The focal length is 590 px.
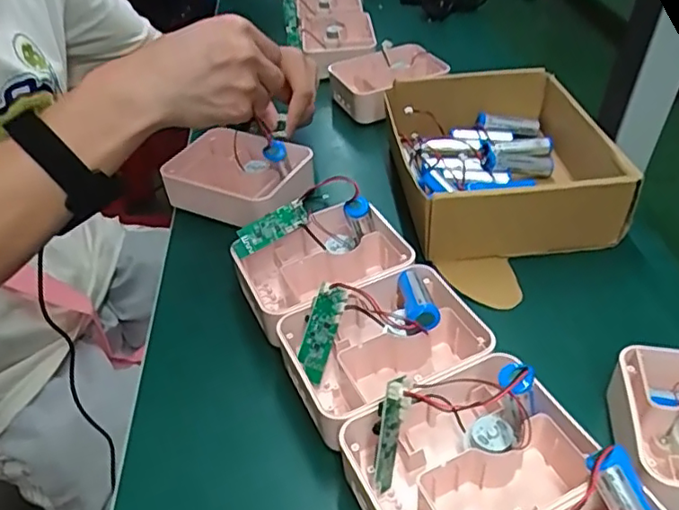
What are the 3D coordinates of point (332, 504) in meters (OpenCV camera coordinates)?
(-0.004, 0.152, 0.360)

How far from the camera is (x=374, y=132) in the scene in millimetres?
691

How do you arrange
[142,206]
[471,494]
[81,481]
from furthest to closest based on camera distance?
[142,206]
[81,481]
[471,494]

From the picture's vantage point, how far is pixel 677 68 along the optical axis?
47.2cm

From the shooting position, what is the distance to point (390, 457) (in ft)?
1.147

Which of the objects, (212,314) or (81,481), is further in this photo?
(81,481)

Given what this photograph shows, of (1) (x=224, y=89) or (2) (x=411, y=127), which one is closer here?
(1) (x=224, y=89)

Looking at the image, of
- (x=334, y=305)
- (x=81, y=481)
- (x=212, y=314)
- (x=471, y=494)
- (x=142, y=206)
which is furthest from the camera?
(x=142, y=206)

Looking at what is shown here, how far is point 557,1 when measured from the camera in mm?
1039

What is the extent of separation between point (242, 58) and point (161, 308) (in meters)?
0.217

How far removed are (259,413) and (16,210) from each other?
0.208 meters

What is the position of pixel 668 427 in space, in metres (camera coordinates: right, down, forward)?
(0.199, 0.105, 0.358)

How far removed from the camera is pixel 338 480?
369 millimetres

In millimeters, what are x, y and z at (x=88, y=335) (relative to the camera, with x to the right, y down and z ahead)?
(-286, 92, 674)

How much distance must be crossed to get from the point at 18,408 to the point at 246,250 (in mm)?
318

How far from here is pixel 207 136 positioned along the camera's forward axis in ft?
1.987

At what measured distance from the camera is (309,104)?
59.1 centimetres

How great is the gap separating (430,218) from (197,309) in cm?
20.5

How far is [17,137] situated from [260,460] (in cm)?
26.5

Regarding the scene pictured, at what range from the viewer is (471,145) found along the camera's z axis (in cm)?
62.1

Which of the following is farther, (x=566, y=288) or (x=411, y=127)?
(x=411, y=127)

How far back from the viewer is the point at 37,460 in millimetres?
584

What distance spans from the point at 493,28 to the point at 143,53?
29.56 inches
